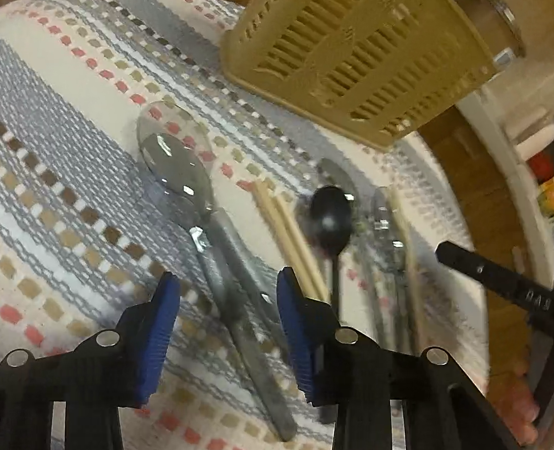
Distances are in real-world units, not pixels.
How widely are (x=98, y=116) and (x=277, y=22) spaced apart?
4.64 inches

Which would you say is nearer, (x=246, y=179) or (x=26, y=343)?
(x=26, y=343)

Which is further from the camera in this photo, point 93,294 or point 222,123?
point 222,123

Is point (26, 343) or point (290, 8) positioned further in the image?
point (290, 8)

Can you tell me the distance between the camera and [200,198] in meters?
0.15

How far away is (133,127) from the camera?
14.2 cm

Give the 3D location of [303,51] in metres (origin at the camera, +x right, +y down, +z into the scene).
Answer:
(0.020, -0.111, 0.178)

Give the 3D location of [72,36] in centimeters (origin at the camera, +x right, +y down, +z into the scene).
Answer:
(-12.2, -11.6, 13.3)

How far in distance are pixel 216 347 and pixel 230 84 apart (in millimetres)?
167

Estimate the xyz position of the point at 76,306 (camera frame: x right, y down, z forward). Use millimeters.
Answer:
(-77, 34, 101)

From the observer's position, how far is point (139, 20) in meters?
0.17

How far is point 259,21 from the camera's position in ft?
0.54

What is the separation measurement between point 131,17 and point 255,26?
9.0 centimetres

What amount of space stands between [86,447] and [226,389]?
0.09 metres

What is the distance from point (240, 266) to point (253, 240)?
1.7cm

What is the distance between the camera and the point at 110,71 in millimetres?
144

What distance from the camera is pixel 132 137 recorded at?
0.14 metres

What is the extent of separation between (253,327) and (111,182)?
96mm

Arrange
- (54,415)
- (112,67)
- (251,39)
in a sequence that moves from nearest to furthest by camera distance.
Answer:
1. (54,415)
2. (112,67)
3. (251,39)

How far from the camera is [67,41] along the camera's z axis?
5.13 inches

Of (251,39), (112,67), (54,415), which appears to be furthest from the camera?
(251,39)

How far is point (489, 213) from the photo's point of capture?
752mm

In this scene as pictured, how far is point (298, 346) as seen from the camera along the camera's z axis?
8.9 centimetres
